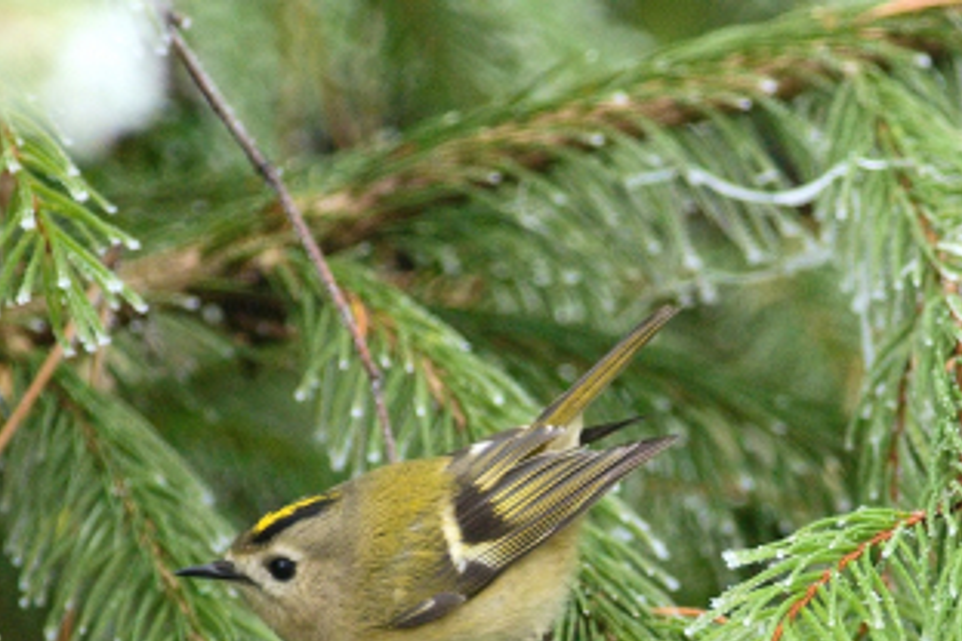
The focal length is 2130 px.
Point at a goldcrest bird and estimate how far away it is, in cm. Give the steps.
Position in the image: (439, 550)
Endpoints: (279, 636), (673, 439)
Span in the image = sqrt((673 - 279)^2 + (636 - 439)^2) = 441 px
Real span ≈ 7.3 cm
Distance = focal length * real span / span in the image = 2130 * 7.3 / 441 = 35.3 cm
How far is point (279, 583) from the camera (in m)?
0.348
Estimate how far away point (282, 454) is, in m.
0.393
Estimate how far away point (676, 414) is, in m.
0.368
